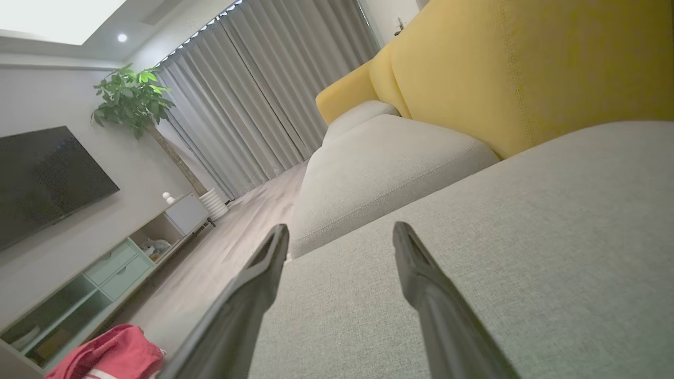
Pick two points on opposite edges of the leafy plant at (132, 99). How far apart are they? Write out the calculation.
Real size ≈ 74.1 cm
Opposite edges: (97, 123), (156, 85)
Apparent size = sqrt((156 - 97)^2 + (123 - 85)^2) = 70 px
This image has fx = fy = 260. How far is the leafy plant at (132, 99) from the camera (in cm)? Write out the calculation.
Distance = focal length * real size / apparent size = 260 * 74.1 / 70 = 275.2 cm
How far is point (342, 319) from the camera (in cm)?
27.0
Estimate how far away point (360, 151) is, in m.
0.895
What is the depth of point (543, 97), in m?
0.456
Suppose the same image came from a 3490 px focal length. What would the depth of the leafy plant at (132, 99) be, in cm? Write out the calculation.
Distance = focal length * real size / apparent size = 3490 * 74.1 / 70 = 3694.4 cm
